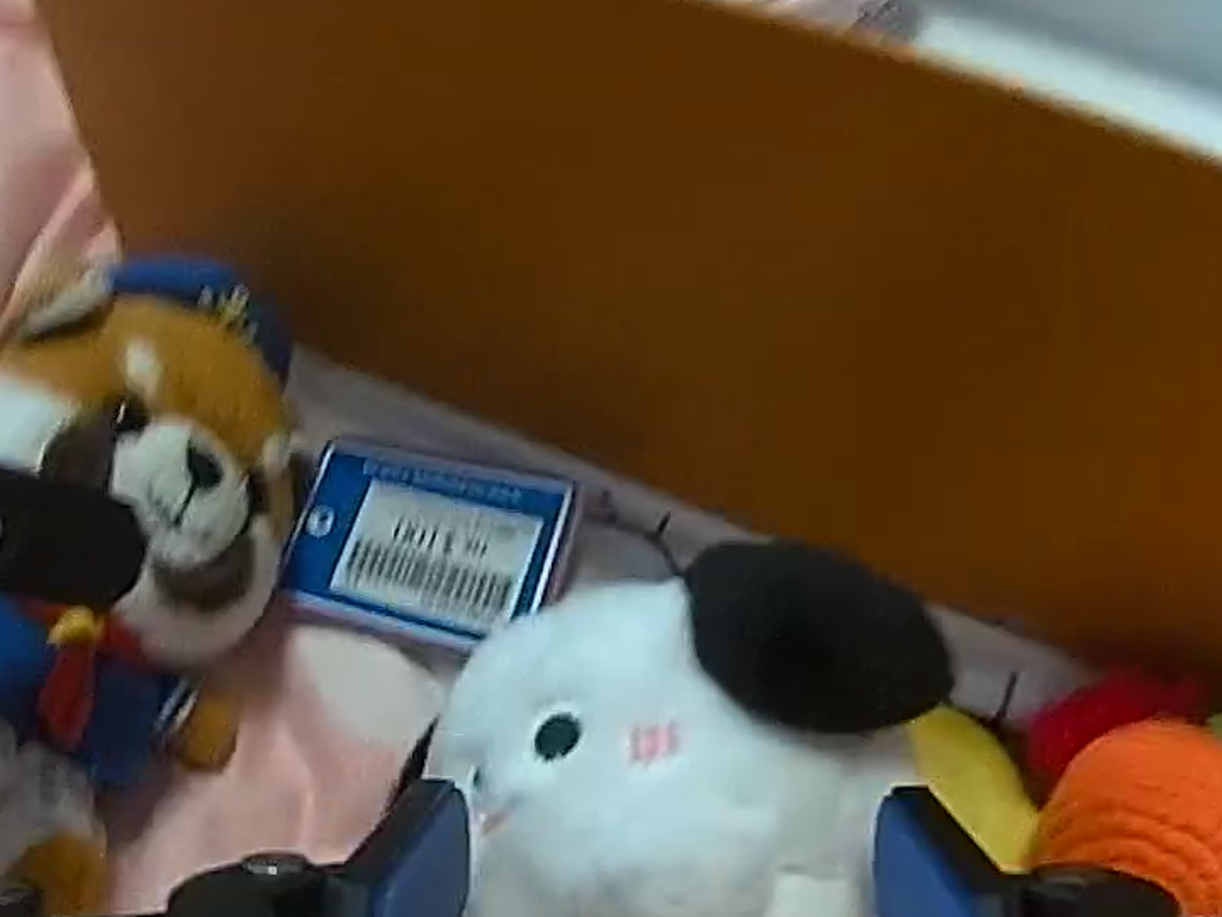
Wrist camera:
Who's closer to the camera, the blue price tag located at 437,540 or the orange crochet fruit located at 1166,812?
orange crochet fruit

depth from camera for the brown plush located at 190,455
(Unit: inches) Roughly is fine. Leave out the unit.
8

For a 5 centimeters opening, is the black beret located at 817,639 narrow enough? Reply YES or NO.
YES

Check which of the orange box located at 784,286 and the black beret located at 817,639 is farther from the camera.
orange box

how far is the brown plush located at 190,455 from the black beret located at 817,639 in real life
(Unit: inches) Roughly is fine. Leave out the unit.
4

